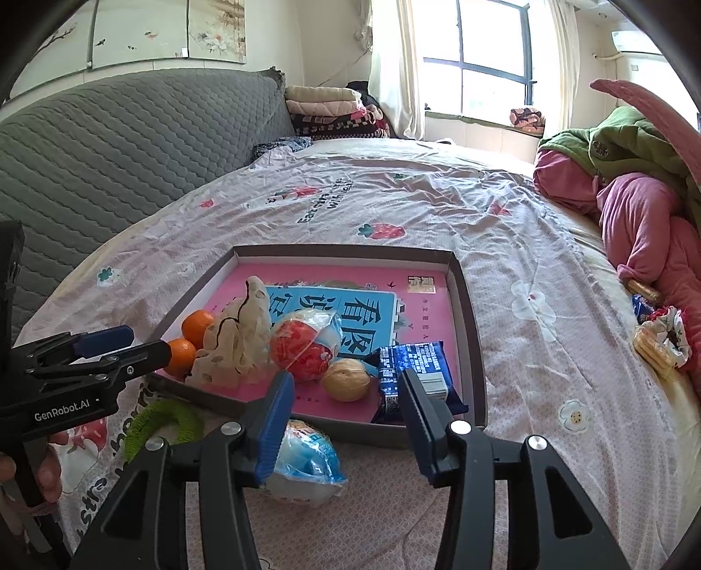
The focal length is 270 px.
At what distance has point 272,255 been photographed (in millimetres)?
356

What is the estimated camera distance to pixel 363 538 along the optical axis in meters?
0.116

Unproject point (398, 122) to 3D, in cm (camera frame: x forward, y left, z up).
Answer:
(197.8, -45.0, 166.3)

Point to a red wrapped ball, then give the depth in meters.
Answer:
(304,346), 0.181 meters

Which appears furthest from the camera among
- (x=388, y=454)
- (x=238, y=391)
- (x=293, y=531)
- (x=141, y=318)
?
(x=141, y=318)

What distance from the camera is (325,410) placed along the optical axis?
18.8cm

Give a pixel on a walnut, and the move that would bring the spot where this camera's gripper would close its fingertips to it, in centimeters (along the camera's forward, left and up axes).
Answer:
(346, 379), offset (5.0, 0.2, -1.3)

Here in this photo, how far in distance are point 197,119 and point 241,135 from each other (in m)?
0.295

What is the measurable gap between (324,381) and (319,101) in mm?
1906

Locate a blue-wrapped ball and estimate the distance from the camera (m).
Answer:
[304,460], 0.118 m

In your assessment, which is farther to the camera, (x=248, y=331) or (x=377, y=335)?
(x=377, y=335)

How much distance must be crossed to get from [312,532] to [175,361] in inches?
6.92

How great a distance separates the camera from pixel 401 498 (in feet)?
0.442

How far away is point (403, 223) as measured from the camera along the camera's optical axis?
440 millimetres

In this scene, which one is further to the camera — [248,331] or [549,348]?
[549,348]

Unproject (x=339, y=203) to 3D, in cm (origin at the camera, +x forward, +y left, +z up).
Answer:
(51.4, 1.8, 20.9)

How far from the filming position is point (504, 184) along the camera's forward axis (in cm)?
60.4

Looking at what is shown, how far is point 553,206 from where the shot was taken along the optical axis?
1.831ft

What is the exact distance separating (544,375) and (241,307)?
271mm

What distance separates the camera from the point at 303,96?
1403 mm

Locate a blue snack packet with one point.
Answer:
[416,364]
